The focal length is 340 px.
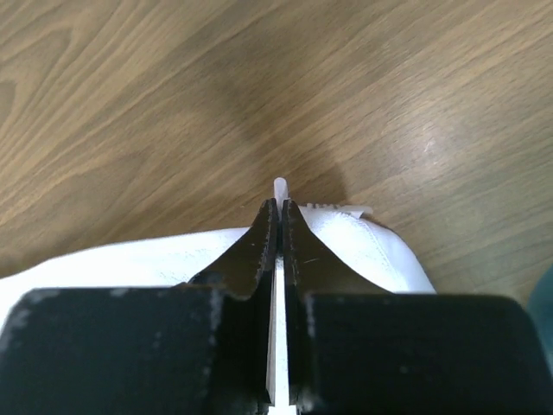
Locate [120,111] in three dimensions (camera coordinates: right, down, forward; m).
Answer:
(-0.081, -0.041, 0.171)

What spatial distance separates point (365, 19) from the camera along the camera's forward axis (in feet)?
0.47

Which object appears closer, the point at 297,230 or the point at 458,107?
the point at 297,230

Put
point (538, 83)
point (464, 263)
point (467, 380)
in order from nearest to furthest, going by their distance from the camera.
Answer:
point (467, 380) → point (538, 83) → point (464, 263)

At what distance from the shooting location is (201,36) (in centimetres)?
15.6

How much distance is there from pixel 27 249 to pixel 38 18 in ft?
0.44

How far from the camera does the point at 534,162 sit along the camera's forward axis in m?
0.15

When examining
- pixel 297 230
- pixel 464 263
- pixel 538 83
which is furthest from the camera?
pixel 464 263

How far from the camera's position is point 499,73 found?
14.3 cm

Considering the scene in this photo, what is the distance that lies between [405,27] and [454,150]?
0.195 ft

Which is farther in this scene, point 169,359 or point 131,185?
point 131,185

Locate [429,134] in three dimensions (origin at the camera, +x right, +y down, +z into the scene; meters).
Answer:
(0.070, -0.027, 0.155)

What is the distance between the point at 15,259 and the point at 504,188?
11.36 inches

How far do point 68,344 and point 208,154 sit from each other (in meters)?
0.14

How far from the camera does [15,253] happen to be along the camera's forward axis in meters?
0.21

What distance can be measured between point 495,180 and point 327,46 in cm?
10.1

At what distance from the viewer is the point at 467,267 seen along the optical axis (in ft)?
0.56

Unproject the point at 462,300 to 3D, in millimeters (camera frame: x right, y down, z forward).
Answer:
(23, 14, 41)

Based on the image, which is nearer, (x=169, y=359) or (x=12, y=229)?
(x=169, y=359)

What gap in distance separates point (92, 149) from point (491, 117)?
199mm

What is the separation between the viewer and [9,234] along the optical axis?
0.21m

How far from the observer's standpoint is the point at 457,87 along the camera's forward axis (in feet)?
0.48

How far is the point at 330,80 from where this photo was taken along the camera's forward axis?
15.4 centimetres
